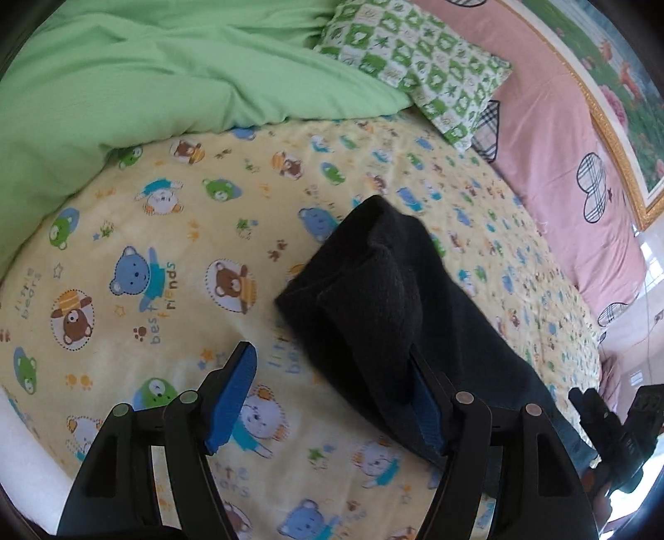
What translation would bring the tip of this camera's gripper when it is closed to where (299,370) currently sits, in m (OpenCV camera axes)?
(-0.015, 0.016, 0.004)

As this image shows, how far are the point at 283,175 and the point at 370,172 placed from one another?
113mm

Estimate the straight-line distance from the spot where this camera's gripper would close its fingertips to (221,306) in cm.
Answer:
6.0

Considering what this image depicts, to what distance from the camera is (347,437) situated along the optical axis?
0.416 ft

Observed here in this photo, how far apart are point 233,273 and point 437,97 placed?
444mm

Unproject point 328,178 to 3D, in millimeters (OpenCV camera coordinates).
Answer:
(1, -94, 228)

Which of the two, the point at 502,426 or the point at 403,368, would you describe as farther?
the point at 403,368

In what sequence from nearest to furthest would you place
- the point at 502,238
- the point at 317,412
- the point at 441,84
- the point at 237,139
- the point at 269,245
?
the point at 317,412 < the point at 269,245 < the point at 237,139 < the point at 441,84 < the point at 502,238

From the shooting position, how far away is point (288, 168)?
0.689 feet

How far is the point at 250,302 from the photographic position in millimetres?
140

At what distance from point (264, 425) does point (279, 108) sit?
0.879 feet

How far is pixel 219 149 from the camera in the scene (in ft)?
0.604

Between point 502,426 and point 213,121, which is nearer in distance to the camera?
point 502,426

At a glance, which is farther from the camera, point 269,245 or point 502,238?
point 502,238

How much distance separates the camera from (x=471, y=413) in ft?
0.205

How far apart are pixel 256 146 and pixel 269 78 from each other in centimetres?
7.6

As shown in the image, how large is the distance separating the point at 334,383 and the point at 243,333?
0.059m

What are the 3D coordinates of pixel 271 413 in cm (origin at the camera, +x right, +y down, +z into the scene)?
(-2.9, 6.9, 11.7)

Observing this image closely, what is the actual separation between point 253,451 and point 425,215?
285mm

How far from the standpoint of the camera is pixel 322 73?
0.237m

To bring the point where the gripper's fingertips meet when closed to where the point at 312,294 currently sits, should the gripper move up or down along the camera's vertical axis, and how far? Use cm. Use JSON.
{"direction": "up", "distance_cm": 2.6}

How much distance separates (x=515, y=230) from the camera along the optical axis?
424mm

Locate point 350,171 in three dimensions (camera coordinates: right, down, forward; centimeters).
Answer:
(2.4, -11.1, 25.0)

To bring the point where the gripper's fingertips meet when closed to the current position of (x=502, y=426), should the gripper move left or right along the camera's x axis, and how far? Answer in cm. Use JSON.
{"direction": "right", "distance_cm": 5.9}

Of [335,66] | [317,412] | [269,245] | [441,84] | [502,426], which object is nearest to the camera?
[502,426]

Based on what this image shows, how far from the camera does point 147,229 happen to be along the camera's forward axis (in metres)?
0.125

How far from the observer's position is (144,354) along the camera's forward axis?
9.9 centimetres
